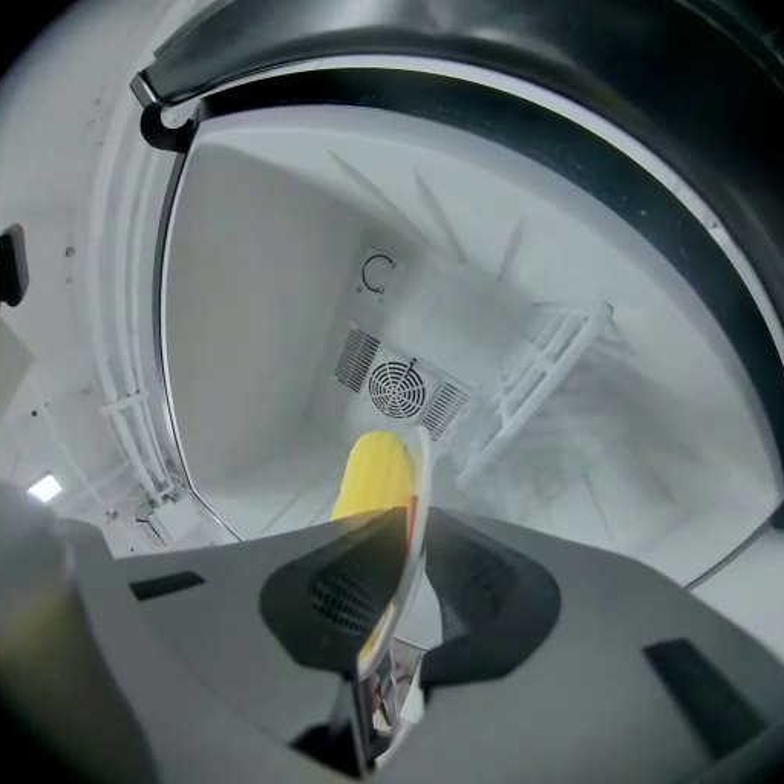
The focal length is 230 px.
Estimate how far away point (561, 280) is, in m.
0.091
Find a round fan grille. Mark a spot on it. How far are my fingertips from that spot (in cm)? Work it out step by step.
Where the fingertips would meet: pixel (400, 501), depth ≈ 10.7 cm
Round fan grille: pixel (395, 382), depth ≈ 30.6 cm
Ahead = object depth - fingertip depth = 30.6 - 10.7 = 19.9 cm
Right of the fingertips ≈ -1.8 cm
Down from the fingertips ≈ -6.7 cm
Distance = √(ahead² + right² + down²) = √(19.9² + (-1.8)² + (-6.7)²) = 21.1 cm
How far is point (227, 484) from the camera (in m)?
0.251
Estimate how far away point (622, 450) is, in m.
0.197
